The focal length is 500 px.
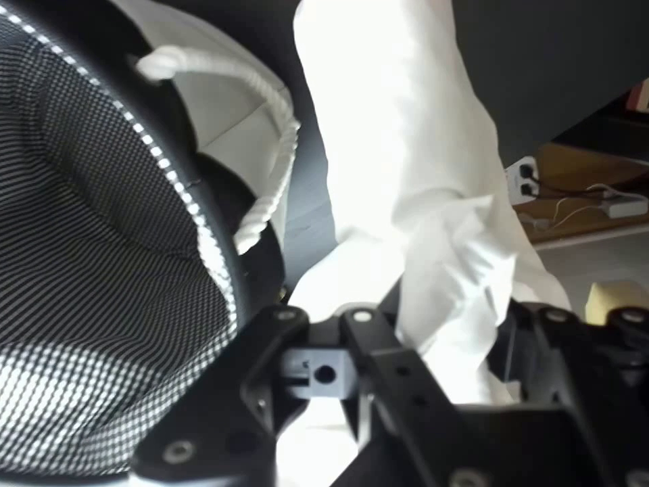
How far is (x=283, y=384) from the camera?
10.5 centimetres

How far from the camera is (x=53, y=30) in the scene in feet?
0.747

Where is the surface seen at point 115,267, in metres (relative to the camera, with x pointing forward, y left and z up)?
(0.664, 0.276, -0.032)

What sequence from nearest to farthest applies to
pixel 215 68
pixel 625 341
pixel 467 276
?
pixel 625 341 → pixel 467 276 → pixel 215 68

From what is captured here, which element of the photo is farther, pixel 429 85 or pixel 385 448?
pixel 429 85

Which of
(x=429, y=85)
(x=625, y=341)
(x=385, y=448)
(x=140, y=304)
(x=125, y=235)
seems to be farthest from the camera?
(x=125, y=235)

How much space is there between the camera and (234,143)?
1.368 feet

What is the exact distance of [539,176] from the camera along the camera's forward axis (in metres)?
1.075

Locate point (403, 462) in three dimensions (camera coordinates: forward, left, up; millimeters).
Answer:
(80, -13, -36)

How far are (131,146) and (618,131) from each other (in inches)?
34.54

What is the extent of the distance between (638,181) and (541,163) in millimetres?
219

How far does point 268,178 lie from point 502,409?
33.7 centimetres

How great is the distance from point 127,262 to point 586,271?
0.978 meters

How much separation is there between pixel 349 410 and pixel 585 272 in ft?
3.835

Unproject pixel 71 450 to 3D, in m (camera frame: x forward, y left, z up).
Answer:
(0.420, 0.210, -0.172)

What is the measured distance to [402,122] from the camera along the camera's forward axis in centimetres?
18.0

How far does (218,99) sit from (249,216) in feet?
0.476

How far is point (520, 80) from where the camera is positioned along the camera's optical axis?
641mm

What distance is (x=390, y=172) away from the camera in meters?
0.179

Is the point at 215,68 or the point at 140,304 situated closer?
the point at 215,68

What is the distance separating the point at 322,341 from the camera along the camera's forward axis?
4.54 inches

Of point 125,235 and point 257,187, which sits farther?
point 125,235

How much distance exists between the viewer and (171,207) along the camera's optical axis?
2.502 ft
